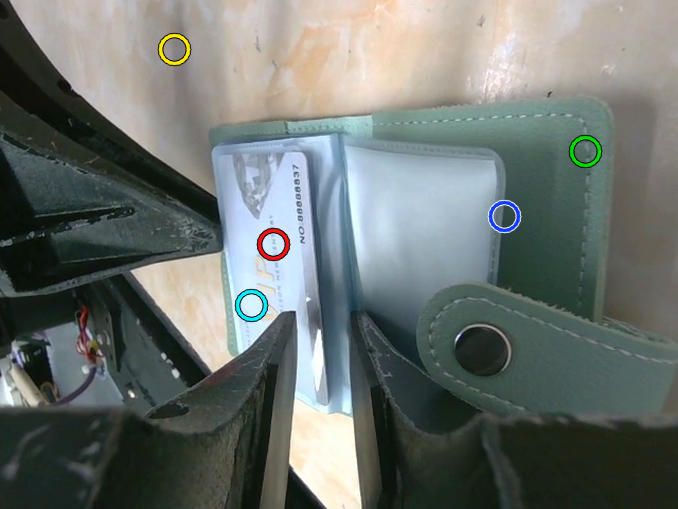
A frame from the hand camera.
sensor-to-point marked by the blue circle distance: 4.0 in
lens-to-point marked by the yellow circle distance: 8.1 in
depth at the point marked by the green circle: 3.5 in
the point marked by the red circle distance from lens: 6.2 in
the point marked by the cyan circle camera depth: 7.0 in
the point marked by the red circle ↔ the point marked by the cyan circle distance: 1.3 in
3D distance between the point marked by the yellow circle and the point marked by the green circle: 7.2 in
